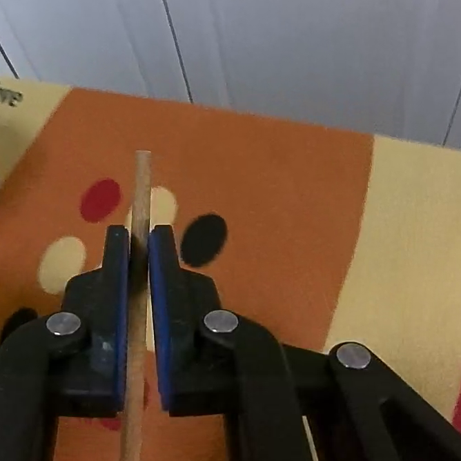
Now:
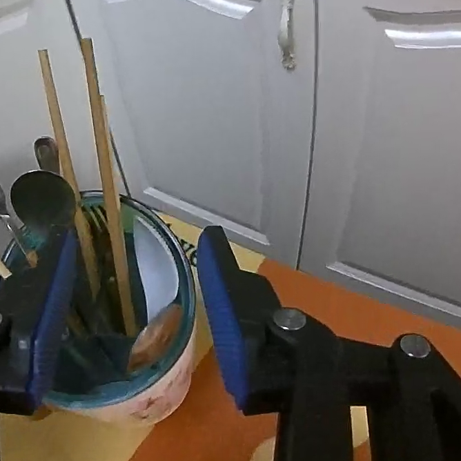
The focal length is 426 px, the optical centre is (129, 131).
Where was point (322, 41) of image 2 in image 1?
out of view
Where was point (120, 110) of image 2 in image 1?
[9, 33]
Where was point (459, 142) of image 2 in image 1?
out of view
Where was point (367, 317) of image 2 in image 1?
[169, 115]
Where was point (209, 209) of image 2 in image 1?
hidden
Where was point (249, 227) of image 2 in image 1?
hidden
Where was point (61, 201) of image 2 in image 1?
out of view
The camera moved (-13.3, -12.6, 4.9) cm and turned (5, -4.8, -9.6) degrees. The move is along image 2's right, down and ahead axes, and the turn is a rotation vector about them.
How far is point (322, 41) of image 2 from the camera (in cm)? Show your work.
Same point in image 1: out of view, so can't triangulate
Depth by eye ≈ 48.3 cm
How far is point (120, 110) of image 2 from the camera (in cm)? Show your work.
Same point in image 1: (9, 33)
Lens distortion: too large to triangulate
Depth by eye ≈ 86.7 cm
